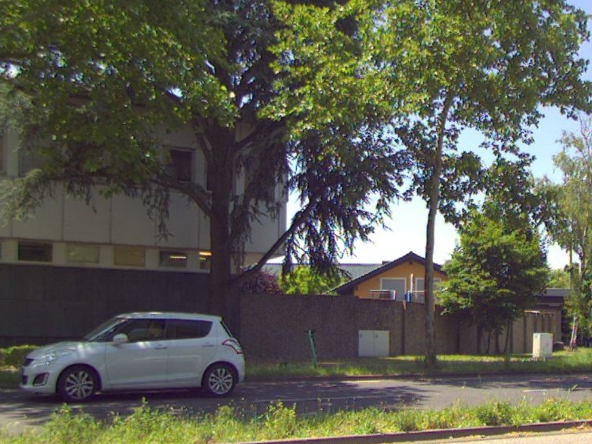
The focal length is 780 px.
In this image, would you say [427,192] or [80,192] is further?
[80,192]

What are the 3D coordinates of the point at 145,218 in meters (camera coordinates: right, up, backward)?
(-5.08, 0.07, -27.80)

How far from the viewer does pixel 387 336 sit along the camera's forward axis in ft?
109

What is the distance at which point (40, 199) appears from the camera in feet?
87.2

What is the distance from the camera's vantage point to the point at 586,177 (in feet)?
139

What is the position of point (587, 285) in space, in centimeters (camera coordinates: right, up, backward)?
(1772, -359, -4591)

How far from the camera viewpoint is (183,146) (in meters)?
30.5

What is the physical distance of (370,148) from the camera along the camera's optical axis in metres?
21.0

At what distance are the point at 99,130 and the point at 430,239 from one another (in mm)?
8628

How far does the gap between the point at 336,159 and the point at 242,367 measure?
8817 millimetres

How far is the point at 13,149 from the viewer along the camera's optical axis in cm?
2648

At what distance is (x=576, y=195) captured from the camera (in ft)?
139

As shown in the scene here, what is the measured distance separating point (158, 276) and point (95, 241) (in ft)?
7.80

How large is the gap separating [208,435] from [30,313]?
19397 mm

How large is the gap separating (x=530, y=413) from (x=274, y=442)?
3791 mm

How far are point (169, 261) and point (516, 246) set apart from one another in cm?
1497

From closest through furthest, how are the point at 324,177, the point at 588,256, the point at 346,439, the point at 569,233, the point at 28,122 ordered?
the point at 346,439, the point at 28,122, the point at 324,177, the point at 569,233, the point at 588,256

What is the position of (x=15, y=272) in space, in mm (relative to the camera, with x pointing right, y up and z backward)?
(-8969, -1627, -26494)

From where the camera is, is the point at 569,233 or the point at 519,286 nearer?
the point at 519,286

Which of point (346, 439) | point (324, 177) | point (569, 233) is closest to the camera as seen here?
point (346, 439)

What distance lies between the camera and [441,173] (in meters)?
22.1

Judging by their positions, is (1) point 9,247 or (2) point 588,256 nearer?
(1) point 9,247

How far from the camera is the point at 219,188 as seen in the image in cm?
2630
